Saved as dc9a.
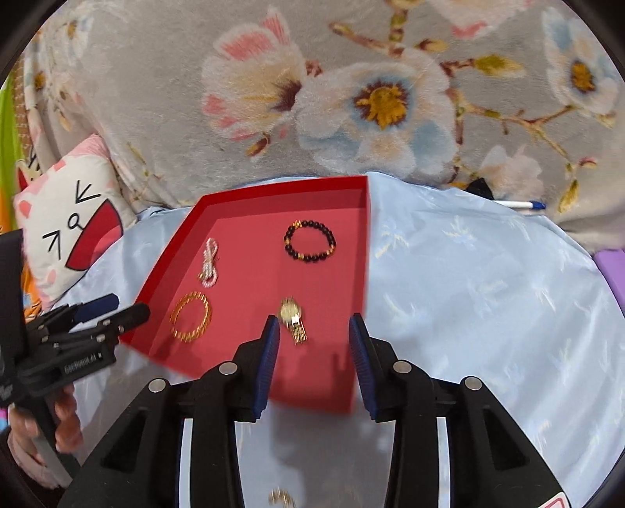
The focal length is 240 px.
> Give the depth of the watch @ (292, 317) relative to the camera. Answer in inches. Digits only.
8.4
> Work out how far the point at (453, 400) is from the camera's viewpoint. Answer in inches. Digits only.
2.5
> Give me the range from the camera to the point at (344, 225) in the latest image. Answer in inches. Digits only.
11.3
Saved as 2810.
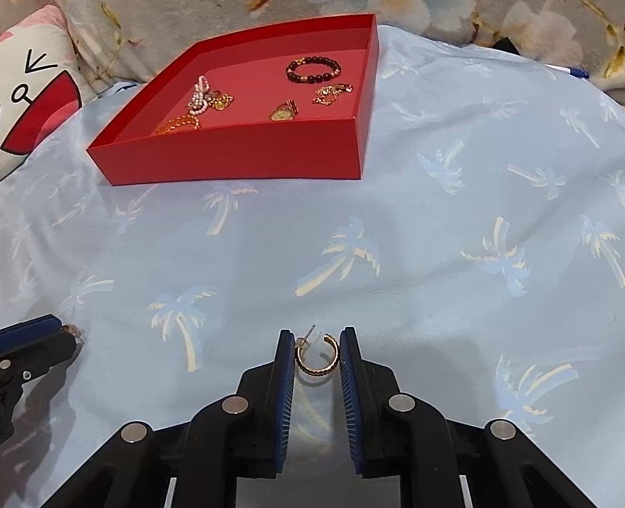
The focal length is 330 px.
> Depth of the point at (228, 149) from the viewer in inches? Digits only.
8.5
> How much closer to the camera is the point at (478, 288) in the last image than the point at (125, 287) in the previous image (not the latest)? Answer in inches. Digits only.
6.3
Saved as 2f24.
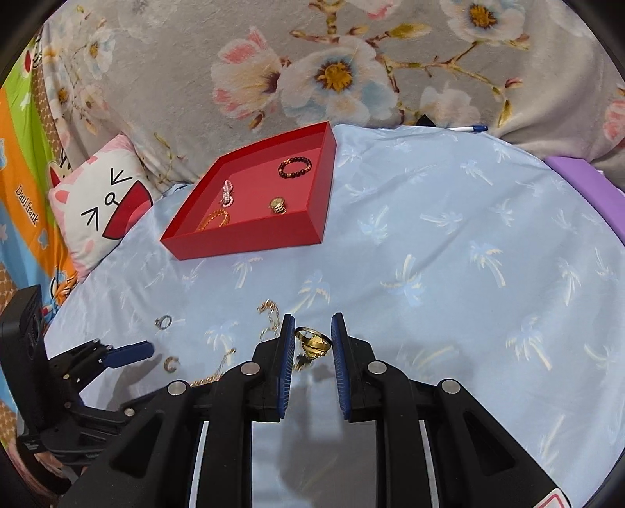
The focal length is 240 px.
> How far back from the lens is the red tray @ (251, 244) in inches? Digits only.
11.1
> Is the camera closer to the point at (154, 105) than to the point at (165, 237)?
no
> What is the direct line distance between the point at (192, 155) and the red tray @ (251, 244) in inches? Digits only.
17.6
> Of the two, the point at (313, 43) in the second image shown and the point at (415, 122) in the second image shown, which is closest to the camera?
point at (415, 122) in the second image shown
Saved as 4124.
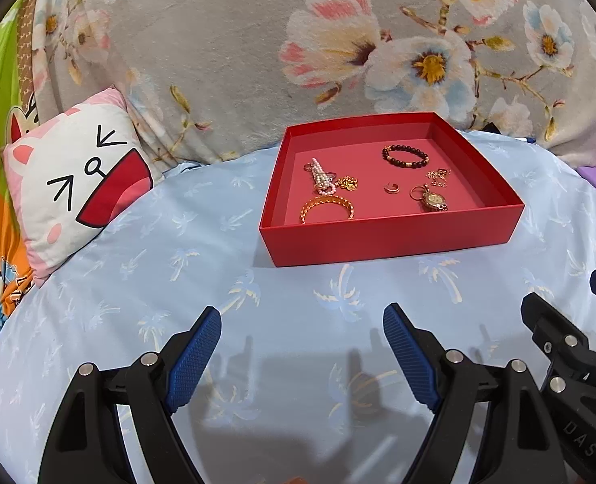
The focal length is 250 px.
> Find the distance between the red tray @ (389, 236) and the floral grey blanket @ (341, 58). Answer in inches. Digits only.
13.2
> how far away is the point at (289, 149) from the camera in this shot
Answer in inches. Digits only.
13.8
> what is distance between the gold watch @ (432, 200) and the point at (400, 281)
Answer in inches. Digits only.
4.1
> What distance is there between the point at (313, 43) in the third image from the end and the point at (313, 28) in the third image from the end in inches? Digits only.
0.8
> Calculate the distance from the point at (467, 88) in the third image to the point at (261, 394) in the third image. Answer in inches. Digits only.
20.1
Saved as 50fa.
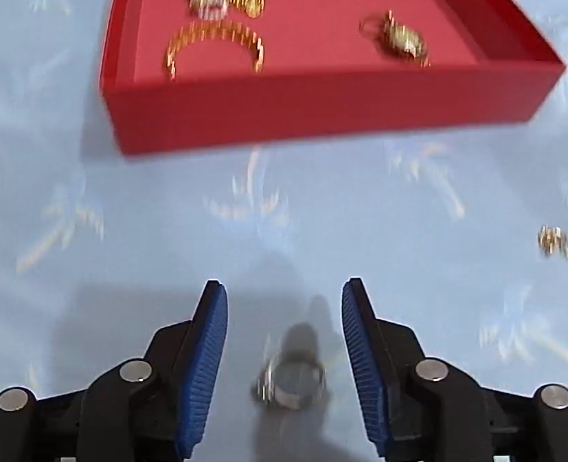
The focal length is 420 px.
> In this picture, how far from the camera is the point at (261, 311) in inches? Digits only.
6.0
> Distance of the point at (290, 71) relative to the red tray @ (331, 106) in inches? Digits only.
1.2
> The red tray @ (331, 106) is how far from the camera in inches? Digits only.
7.2
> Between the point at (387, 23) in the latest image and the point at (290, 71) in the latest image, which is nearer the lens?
point at (290, 71) in the latest image
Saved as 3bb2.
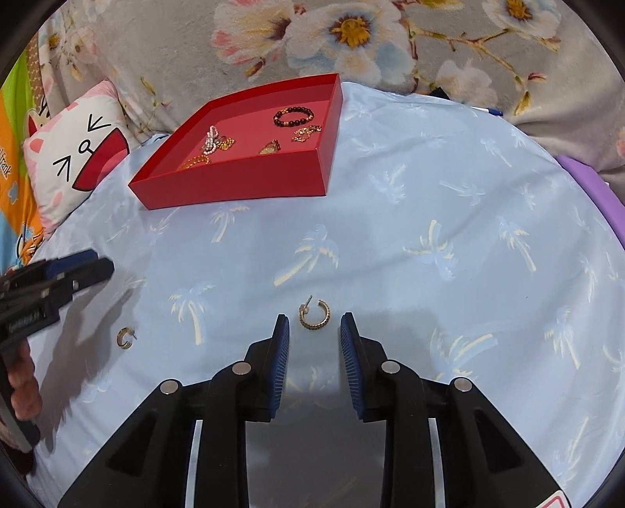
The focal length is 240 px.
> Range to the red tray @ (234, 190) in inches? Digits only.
8.4
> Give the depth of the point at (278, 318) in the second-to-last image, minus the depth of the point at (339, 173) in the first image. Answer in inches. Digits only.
-8.1
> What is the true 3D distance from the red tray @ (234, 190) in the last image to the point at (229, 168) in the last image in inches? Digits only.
1.1
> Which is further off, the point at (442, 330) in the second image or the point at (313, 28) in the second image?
point at (313, 28) in the second image
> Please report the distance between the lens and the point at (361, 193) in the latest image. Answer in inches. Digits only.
8.1
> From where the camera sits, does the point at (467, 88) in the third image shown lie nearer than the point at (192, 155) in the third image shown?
yes
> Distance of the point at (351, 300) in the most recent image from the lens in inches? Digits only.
5.6
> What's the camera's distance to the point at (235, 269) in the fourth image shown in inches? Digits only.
9.1
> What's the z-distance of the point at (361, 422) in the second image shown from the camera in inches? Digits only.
3.0
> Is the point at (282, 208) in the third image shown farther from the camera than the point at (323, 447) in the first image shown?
yes
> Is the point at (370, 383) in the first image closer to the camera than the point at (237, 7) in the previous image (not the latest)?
yes
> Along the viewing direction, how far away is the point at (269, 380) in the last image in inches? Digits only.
2.9
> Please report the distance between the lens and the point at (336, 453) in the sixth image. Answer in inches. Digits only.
3.5
